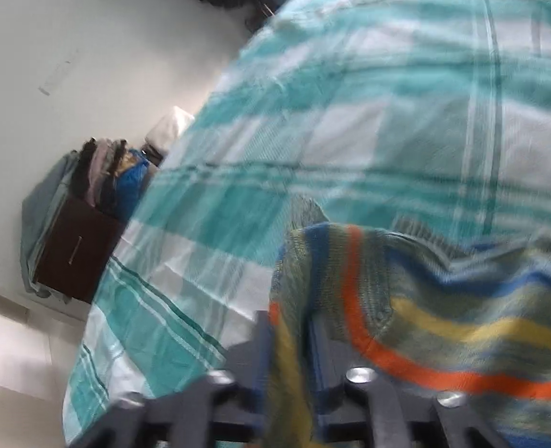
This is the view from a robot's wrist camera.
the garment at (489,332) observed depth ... 4.0 inches
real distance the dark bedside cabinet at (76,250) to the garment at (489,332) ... 53.2 inches
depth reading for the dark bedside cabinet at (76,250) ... 41.6 inches
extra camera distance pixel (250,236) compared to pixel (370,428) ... 7.7 inches
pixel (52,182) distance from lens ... 45.0 inches
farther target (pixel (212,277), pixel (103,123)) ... Pixel (103,123)
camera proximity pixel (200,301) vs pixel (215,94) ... Pixel (200,301)
